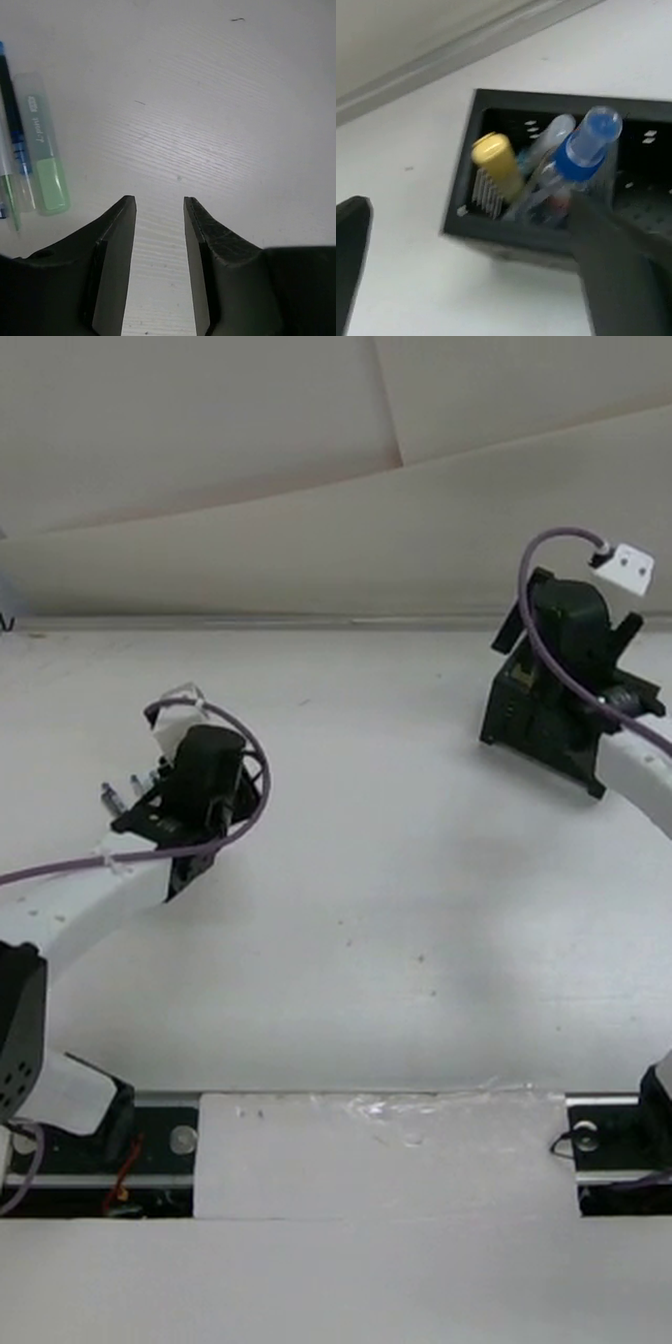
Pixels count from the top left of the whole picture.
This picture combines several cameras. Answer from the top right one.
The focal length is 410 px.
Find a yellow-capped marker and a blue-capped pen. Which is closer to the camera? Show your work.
Yellow-capped marker: at (494, 160), depth ≈ 26.3 cm
Blue-capped pen: at (585, 142), depth ≈ 21.4 cm
Compare the depths: 21.4 < 26.3
Closer: blue-capped pen
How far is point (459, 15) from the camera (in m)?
0.461
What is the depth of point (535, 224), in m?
0.248
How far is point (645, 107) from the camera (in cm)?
25.6
